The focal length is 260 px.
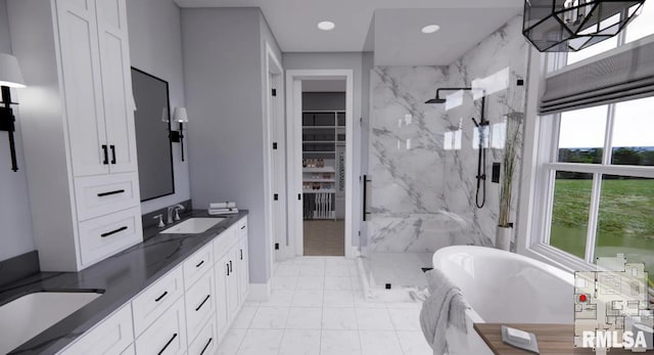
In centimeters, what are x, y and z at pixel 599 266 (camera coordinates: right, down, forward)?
(167, 54, 158)

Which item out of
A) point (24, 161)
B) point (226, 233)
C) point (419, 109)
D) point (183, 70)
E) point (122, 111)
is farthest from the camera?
point (419, 109)

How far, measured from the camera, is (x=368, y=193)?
3195 mm

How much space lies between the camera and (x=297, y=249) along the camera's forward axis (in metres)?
3.81

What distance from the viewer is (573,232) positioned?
1948 millimetres

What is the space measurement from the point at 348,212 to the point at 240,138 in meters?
1.80

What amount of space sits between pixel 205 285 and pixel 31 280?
833mm

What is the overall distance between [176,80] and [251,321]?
7.63ft

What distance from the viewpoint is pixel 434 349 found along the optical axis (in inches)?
59.1

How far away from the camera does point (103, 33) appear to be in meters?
1.45

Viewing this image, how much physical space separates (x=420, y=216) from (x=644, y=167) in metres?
2.34

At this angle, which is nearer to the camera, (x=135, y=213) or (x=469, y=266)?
(x=135, y=213)

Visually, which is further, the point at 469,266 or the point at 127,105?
the point at 469,266

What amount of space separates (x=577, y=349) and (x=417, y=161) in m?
2.71

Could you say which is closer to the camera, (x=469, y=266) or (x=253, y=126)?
(x=469, y=266)

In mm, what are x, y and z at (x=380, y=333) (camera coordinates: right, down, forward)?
(459, 1328, 2213)

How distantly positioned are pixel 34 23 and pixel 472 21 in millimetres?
3168

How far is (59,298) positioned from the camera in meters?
1.12

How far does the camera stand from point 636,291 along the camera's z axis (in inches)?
53.4

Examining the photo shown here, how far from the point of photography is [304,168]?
5.71m

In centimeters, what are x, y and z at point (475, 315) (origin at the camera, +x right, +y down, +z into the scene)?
(75, 69, 130)

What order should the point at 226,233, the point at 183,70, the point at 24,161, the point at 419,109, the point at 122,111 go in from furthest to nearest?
1. the point at 419,109
2. the point at 183,70
3. the point at 226,233
4. the point at 122,111
5. the point at 24,161

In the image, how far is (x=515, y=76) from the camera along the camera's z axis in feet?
7.54
